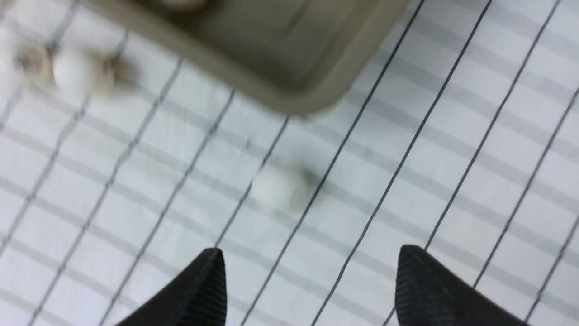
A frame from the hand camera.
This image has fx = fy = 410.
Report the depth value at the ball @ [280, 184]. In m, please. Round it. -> roughly 0.31 metres
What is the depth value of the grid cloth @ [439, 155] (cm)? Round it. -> roughly 33 centimetres
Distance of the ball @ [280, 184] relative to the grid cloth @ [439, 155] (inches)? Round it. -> roughly 5 inches
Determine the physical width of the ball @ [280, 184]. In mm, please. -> roughly 44 millimetres
